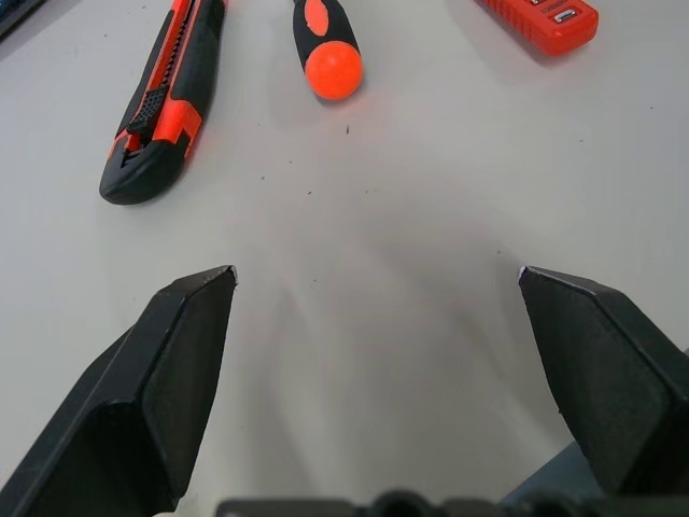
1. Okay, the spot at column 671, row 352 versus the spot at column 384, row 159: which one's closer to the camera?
the spot at column 671, row 352
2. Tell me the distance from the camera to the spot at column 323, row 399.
11.0 centimeters
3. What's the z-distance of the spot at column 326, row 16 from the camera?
15.3 centimeters
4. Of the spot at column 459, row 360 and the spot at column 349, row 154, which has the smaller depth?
the spot at column 459, row 360
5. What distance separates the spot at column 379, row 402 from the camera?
10.5 centimeters
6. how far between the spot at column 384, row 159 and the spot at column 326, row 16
6.1 centimeters
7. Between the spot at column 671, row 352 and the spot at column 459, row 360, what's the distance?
4.7 centimeters
